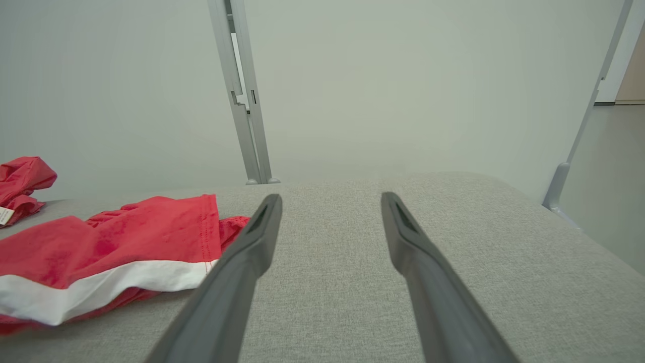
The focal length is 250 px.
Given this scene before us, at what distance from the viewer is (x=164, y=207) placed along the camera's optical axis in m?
0.29

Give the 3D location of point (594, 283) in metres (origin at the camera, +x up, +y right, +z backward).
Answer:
(-0.101, 0.266, -0.231)

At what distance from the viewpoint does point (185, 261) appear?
0.24 metres

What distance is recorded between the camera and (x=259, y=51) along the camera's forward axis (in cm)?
61.8

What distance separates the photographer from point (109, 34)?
1.935 ft

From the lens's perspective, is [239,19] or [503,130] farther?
[503,130]

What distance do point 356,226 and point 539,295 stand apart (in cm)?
19.2

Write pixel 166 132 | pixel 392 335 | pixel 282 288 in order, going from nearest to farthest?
pixel 392 335 < pixel 282 288 < pixel 166 132

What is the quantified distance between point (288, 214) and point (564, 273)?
31.9 cm

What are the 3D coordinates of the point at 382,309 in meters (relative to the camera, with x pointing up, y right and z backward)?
(-0.115, 0.053, -0.220)

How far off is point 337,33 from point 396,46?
0.15 meters

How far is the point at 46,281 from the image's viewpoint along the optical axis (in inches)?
8.14

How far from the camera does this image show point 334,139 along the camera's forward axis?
723 millimetres

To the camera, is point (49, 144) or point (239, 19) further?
point (49, 144)

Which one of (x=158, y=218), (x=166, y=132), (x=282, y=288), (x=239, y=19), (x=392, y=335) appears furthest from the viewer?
(x=166, y=132)

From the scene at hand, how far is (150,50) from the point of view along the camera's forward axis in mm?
609

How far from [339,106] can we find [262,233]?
63.7cm

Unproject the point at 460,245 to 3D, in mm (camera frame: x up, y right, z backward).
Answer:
(-76, 158, -285)

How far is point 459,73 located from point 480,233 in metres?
0.52

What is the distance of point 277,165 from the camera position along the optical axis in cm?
75.7

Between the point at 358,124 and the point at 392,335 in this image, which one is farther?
the point at 358,124

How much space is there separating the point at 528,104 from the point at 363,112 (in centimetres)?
46.9

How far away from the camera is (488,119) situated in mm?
706
